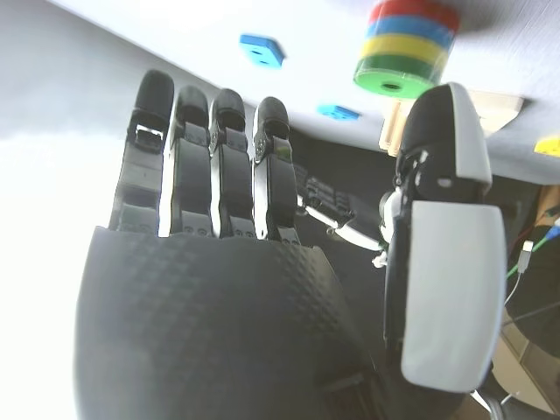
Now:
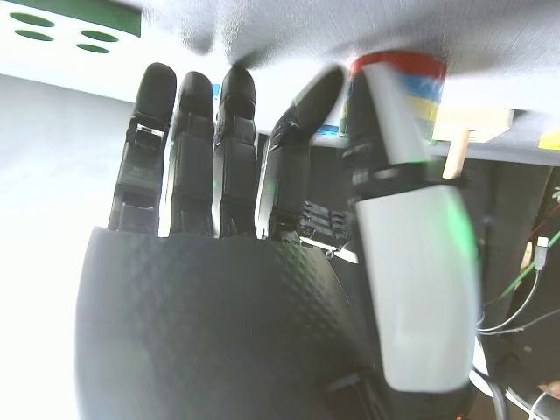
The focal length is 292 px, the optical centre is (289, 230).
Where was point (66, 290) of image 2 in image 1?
[57, 236]
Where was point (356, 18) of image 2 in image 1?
out of view
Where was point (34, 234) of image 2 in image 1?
[34, 170]
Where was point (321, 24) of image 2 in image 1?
out of view
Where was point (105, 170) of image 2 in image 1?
[114, 119]
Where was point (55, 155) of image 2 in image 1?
[68, 92]
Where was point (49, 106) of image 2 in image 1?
[69, 41]
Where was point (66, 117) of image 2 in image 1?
[84, 56]
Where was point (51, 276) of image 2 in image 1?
[44, 217]
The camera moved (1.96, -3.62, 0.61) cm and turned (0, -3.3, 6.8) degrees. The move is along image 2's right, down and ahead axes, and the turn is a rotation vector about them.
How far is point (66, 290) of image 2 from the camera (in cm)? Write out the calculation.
In image 1: (57, 236)
Lens distortion: too large to triangulate
Depth by eye ~ 35.2 cm
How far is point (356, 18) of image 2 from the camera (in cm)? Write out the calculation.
In image 1: out of view, so can't triangulate
Depth by eye ~ 9.5 cm
